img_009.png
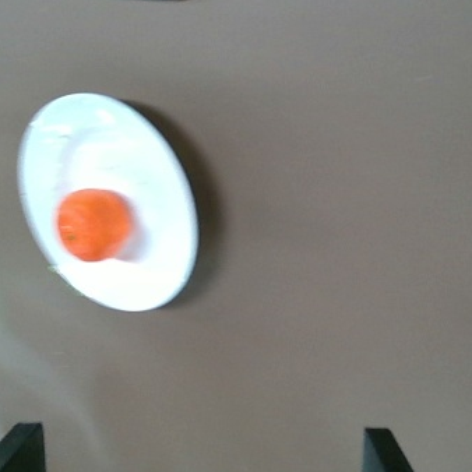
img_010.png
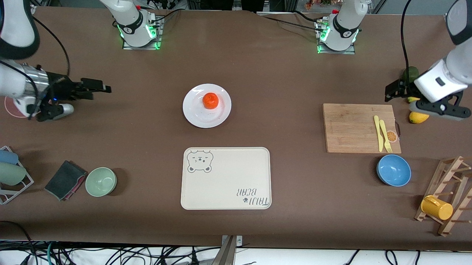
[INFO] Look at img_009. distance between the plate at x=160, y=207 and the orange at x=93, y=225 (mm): 68
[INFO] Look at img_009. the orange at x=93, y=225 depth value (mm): 524
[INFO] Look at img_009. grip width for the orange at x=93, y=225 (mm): 78
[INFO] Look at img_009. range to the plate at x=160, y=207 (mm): 533
